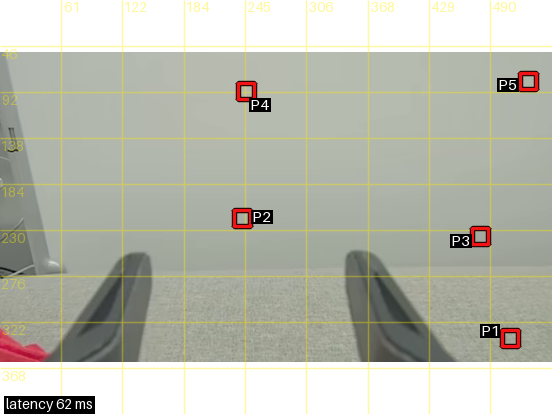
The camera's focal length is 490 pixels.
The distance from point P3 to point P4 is 15.7 in.
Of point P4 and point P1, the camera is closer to point P1.
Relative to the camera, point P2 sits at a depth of 28.4 in.
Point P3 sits 29.3 in from the camera.
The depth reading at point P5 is 25.8 in.
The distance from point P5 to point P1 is 16.0 in.
